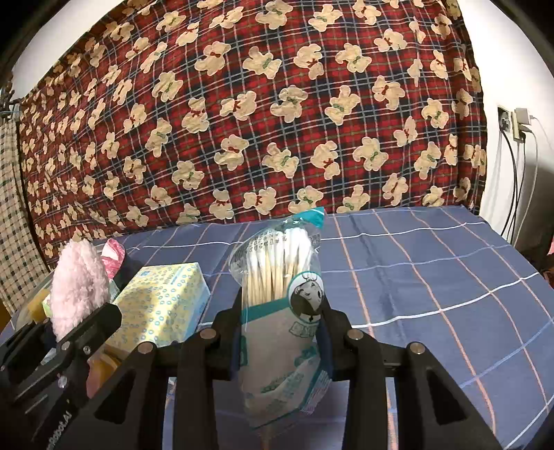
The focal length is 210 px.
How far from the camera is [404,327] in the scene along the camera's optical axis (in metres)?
0.168

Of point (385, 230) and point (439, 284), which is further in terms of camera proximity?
point (385, 230)

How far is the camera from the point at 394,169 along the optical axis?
0.382 metres

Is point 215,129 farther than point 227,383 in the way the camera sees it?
Yes

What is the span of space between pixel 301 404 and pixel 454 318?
191 millimetres

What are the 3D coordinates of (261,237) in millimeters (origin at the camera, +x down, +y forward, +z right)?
(0, 111, -9)

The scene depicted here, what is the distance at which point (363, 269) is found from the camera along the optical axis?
0.856 feet

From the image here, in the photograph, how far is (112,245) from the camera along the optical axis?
262mm

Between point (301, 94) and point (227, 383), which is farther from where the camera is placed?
point (301, 94)

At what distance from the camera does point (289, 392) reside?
0.074 metres

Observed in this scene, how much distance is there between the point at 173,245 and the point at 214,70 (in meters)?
0.360

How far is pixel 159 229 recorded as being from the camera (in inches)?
19.08

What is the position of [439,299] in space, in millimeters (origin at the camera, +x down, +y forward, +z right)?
(70, 184, 182)

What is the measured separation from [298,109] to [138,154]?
1.172 feet

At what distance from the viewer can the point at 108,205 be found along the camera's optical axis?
0.442 meters

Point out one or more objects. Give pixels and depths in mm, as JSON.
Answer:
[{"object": "tissue pack", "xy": [162, 301], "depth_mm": 167}, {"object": "blue checked bench", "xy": [433, 270], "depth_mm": 229}]

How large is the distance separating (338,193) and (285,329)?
387 millimetres

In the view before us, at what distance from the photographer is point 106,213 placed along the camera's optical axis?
462 mm
